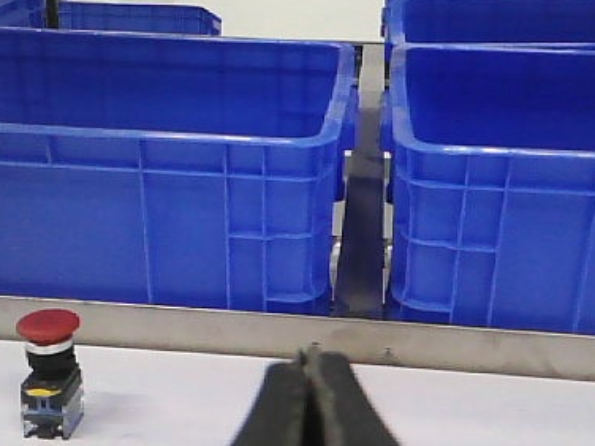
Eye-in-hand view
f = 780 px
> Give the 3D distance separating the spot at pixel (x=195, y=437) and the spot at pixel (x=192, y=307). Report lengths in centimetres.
13.6
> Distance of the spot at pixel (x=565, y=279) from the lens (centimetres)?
57.3
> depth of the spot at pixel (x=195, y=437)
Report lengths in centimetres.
50.4
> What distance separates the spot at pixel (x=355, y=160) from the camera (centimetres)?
92.7
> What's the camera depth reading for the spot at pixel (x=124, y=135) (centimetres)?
55.9
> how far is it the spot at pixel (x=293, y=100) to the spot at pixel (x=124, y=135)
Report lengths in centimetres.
31.4
